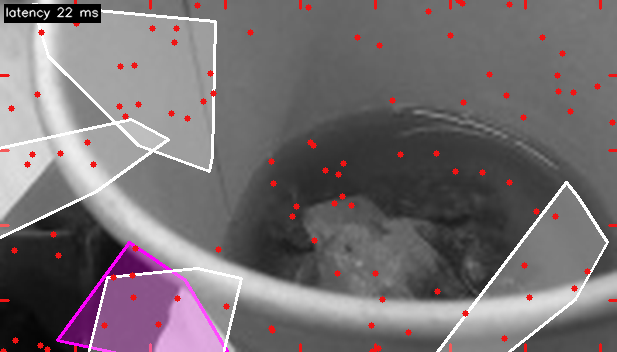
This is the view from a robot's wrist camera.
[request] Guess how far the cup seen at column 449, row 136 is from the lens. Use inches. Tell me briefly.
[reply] Looking through the camera, the cup seen at column 449, row 136 is about 5.6 inches away.
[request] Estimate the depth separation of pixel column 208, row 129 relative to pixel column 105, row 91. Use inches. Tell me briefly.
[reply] With pixel column 105, row 91 set to zero depth, pixel column 208, row 129 sits at 1.4 inches.
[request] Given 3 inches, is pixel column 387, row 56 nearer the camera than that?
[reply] No
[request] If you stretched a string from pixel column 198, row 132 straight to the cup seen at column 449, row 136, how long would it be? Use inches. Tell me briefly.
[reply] Pixel column 198, row 132 and the cup seen at column 449, row 136 are 2.2 inches apart.
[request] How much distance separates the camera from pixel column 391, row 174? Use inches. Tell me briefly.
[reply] In camera coordinates, pixel column 391, row 174 has a depth of 5.3 inches.
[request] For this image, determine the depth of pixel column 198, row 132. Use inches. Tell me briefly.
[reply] Measured from the camera, pixel column 198, row 132 is 4.2 inches away.
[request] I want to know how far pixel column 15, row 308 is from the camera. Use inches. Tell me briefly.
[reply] In this image, the depth of pixel column 15, row 308 is roughly 2.9 inches.
